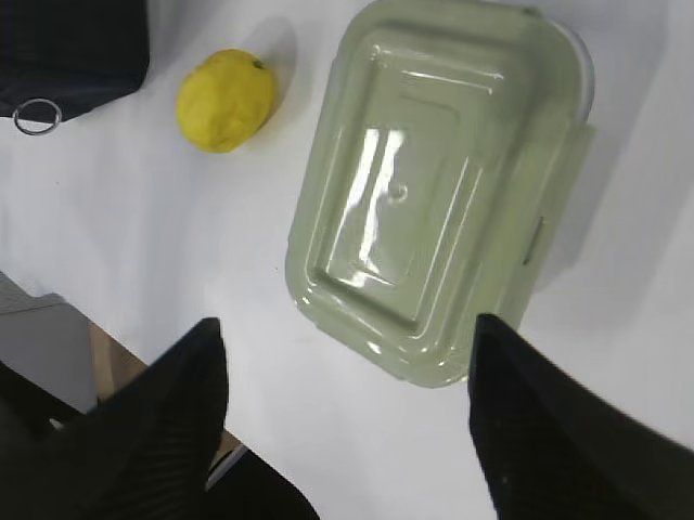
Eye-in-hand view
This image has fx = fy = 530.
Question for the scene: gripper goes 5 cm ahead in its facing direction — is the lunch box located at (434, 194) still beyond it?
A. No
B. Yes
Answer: B. Yes
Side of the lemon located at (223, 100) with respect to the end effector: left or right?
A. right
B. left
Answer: B. left
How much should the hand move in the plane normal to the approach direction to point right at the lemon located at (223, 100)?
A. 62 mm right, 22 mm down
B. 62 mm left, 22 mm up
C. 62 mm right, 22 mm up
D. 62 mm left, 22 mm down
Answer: B. 62 mm left, 22 mm up
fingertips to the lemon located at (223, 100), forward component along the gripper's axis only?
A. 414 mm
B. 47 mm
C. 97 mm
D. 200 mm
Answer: D. 200 mm
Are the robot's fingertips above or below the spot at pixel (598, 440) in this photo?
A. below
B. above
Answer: B. above
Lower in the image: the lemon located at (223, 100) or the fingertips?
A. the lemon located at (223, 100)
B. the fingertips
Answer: B. the fingertips
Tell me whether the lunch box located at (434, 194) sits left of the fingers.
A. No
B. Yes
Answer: A. No
